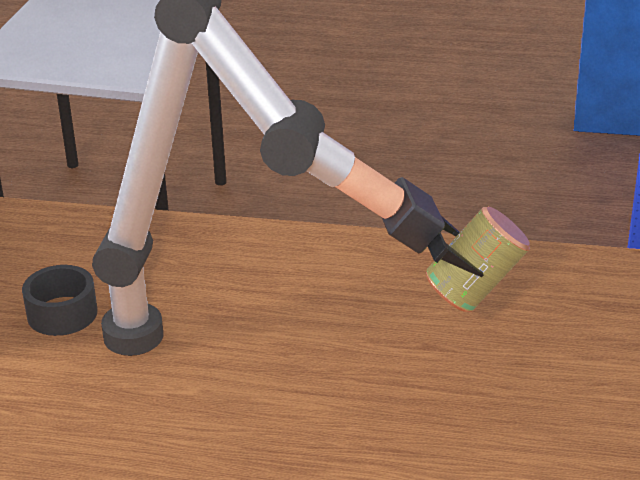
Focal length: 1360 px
**Question:** Give me the depth of the can near x=485, y=252.
A: 0.9 m B: 1.6 m
**Answer:** B

**Question:** Is the surface at x=56, y=293 more in the foreground than the surface at x=496, y=281?
A: Yes B: No
**Answer:** B

**Question:** I want to know how far the surface at x=430, y=335 is from the camera.
A: 1.8 m B: 1.0 m
**Answer:** A

**Question:** Which is closest to the camera between the surface at x=456, y=147 and the surface at x=513, y=462?
A: the surface at x=456, y=147 B: the surface at x=513, y=462
**Answer:** B

**Question:** The surface at x=456, y=265 is how far from the camera?
A: 1.0 m B: 1.6 m
**Answer:** B

